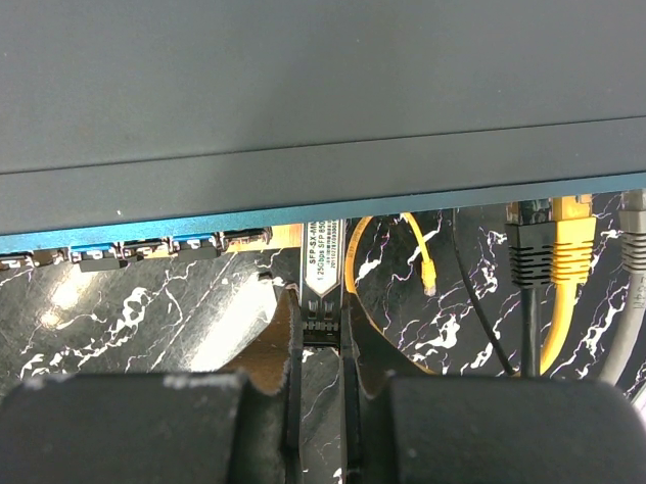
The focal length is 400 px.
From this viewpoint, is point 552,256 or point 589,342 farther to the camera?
point 589,342

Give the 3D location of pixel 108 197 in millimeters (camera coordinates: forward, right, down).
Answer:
(107, -57, -12)

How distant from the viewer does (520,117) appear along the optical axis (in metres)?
0.112

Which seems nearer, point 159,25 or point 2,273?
point 159,25

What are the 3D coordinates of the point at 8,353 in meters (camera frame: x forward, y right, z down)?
(0.415, -0.327, 0.116)

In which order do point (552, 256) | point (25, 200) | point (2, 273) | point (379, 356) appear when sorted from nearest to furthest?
point (379, 356), point (25, 200), point (552, 256), point (2, 273)

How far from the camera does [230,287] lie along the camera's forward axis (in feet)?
1.414

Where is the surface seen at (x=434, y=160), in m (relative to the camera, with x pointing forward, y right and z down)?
(0.111, 0.031, -0.023)

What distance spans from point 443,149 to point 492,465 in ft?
0.310

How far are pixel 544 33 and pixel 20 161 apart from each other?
0.145 m

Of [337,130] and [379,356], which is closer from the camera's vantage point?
[379,356]

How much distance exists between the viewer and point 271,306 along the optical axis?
1.419ft

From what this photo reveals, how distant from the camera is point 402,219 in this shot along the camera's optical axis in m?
0.443

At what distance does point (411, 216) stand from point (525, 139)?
0.303 metres

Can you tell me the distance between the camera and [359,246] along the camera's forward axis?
1.448 ft

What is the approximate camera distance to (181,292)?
0.426 m

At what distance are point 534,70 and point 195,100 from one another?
93 mm

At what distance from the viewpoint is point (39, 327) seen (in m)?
0.415

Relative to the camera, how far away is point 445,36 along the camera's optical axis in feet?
0.353

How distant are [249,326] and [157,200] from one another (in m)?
0.347

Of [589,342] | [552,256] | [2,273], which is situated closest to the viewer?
[552,256]

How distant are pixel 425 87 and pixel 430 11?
0.020 m

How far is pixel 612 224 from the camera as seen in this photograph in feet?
1.538
